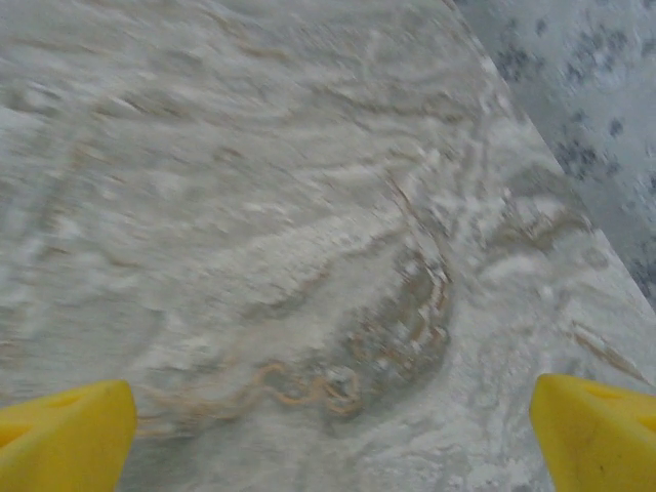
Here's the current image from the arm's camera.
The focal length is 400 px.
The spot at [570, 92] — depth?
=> 337 millimeters
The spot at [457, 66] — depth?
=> 315 millimeters
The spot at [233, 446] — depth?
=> 164 millimeters
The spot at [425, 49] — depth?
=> 314 millimeters
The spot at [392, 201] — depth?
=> 239 millimeters
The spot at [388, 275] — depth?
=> 217 millimeters
